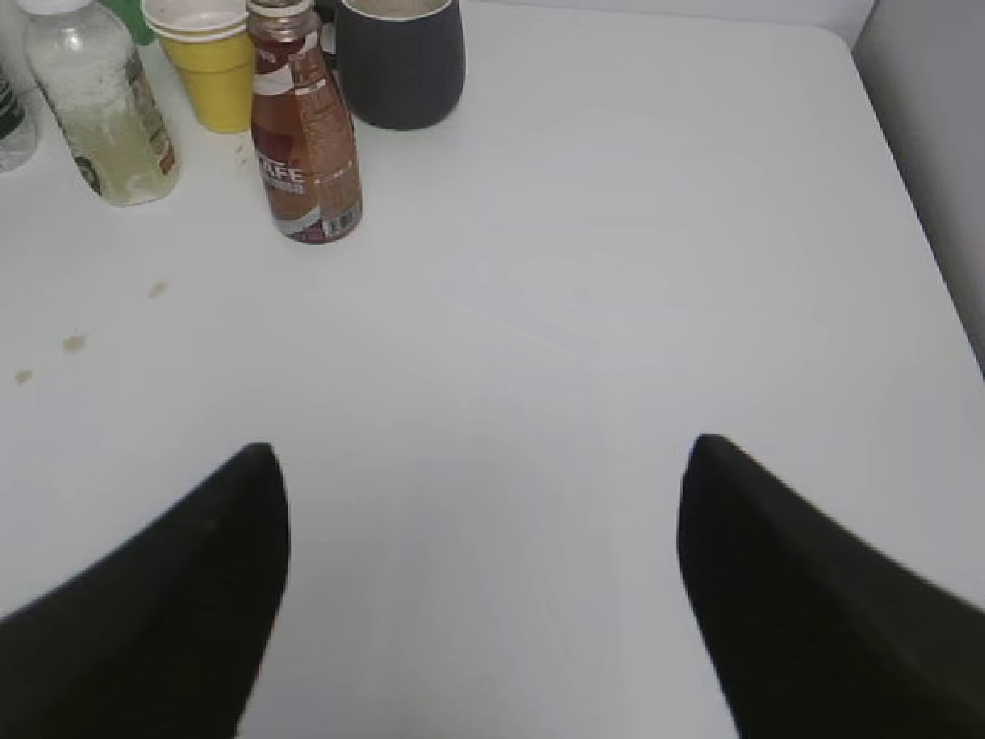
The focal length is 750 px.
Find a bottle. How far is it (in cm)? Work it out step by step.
Pixel: (302, 122)
Edge pixels: (253, 126), (348, 114)
Apparent size = √((348 − 253)² + (126 − 114)²) = 96 px
Physical size ≈ 5.0 cm
Distance from the camera = focal length × physical size ÷ apparent size = 750 × 5.0 ÷ 96 = 39.1 cm
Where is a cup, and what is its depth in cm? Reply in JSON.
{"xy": [397, 54], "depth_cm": 48.2}
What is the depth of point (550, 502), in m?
0.365
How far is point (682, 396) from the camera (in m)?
0.405
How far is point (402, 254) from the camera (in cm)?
45.9
